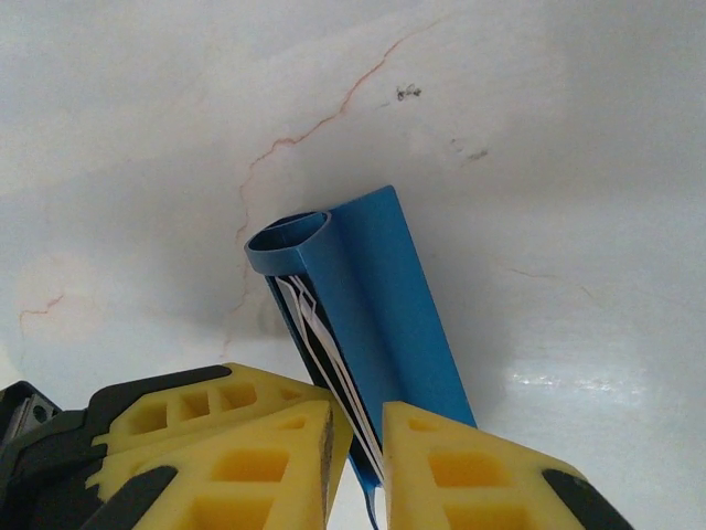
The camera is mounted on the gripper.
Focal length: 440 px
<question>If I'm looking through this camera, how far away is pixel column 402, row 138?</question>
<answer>Its depth is about 4.6 in.</answer>
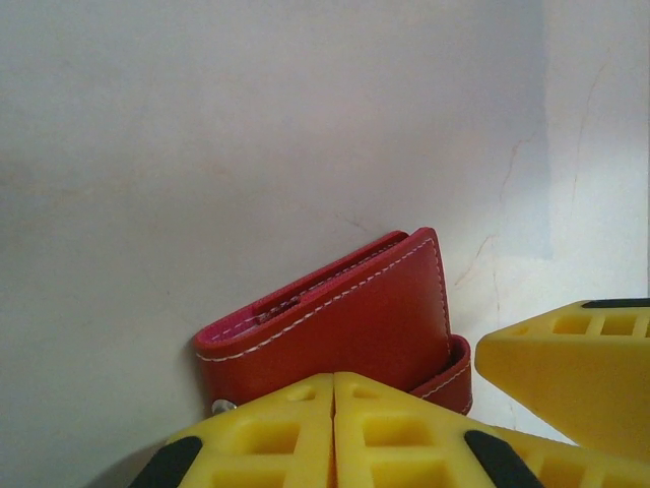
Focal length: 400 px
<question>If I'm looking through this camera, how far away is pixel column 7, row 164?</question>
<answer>Its depth is about 2.3 in.</answer>
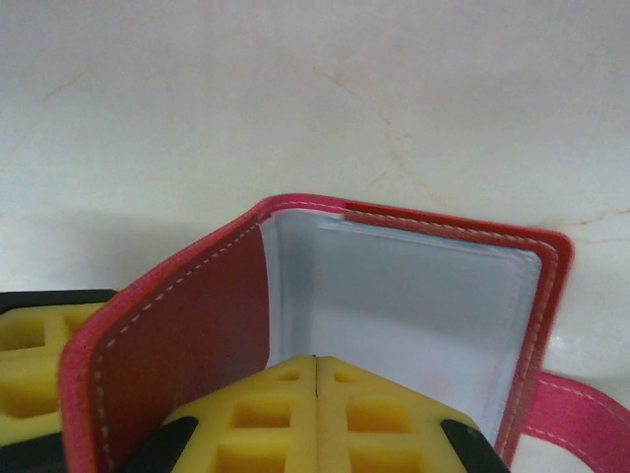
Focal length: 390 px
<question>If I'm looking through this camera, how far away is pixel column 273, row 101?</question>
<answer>Its depth is about 4.5 in.</answer>
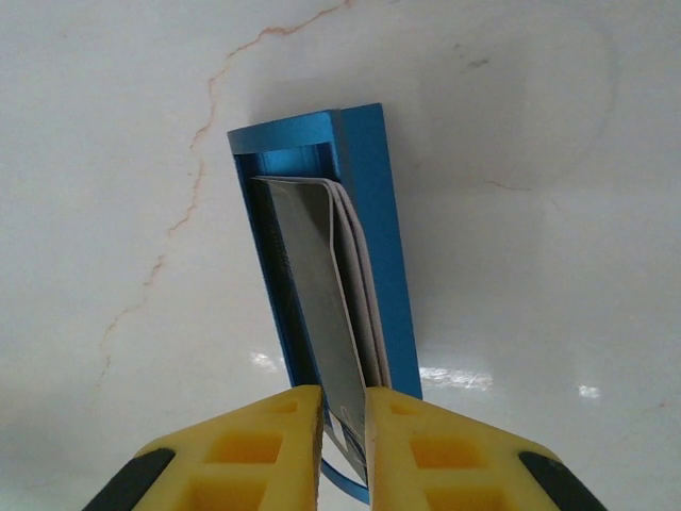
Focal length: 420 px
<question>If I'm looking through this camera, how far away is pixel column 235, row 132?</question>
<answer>Its depth is about 4.7 in.</answer>
